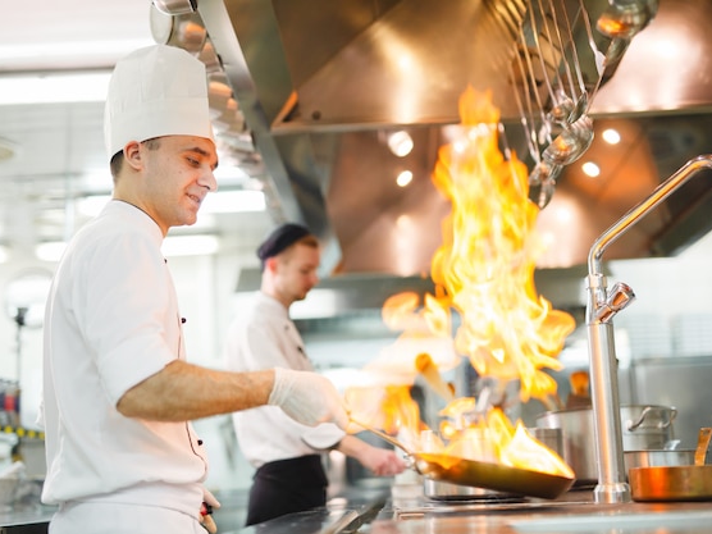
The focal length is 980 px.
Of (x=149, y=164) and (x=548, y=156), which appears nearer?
(x=149, y=164)

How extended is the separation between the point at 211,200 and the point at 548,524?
18.8 ft

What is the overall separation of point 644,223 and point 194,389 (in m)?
3.07

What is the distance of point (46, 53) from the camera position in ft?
15.5

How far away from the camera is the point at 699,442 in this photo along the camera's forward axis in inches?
84.0

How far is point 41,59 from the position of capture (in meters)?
4.79

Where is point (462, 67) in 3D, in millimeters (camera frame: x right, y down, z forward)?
(300, -561, 2763)

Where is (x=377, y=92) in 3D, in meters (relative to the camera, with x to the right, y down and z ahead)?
(0.06, -0.49, 2.78)

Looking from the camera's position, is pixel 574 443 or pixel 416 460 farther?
pixel 574 443

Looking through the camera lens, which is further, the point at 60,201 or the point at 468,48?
the point at 60,201

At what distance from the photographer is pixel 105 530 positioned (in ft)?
5.01

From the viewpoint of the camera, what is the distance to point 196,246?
23.6 ft

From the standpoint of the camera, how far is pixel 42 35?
4594mm

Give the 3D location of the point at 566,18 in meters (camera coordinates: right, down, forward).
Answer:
(0.46, -0.54, 2.15)

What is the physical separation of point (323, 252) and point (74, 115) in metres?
2.18

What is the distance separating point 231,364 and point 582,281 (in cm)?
218

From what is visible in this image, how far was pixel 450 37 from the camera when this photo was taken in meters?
2.75

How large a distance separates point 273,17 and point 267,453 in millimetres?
1594

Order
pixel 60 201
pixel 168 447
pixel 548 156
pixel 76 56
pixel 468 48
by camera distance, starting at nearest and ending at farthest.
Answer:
pixel 168 447, pixel 548 156, pixel 468 48, pixel 76 56, pixel 60 201

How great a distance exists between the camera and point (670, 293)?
545 cm

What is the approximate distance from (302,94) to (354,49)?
0.62ft

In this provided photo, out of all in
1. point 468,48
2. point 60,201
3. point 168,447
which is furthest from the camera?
point 60,201

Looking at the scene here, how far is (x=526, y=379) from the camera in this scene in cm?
265
